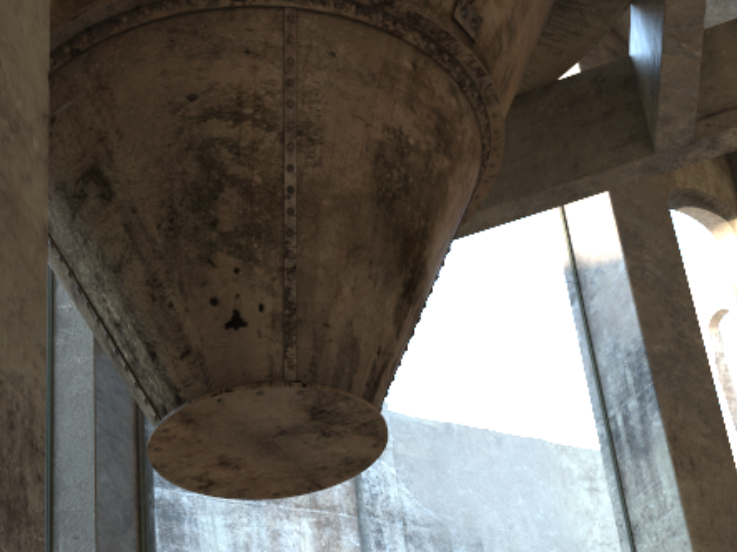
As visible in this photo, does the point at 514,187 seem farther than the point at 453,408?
No

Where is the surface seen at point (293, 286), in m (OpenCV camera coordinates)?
(-0.24, 0.04, 4.79)

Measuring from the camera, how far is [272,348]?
4750 millimetres

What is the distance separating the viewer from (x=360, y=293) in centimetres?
492

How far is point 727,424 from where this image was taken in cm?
6170

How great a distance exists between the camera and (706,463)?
31.0 ft

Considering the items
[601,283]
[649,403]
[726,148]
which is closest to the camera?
[726,148]

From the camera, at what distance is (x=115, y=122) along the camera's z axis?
4.94m

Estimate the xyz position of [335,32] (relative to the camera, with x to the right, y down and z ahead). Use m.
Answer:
(-0.11, -0.81, 4.97)

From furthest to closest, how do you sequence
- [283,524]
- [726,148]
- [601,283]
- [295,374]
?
[283,524]
[601,283]
[726,148]
[295,374]

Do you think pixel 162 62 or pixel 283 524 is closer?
pixel 162 62

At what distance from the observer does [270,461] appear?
5.08m

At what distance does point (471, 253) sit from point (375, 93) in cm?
2372

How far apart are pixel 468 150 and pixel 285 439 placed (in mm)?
1313

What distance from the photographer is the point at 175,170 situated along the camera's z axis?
485cm

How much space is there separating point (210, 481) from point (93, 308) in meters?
0.73

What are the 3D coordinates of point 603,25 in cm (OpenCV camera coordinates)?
(117, -124, 737)

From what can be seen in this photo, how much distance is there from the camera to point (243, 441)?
4942mm

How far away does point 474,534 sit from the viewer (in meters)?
52.8

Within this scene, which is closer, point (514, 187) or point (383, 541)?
point (514, 187)

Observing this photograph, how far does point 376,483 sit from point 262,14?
48.1m

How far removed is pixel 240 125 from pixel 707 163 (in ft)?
24.2

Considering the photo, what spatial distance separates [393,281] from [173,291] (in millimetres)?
761
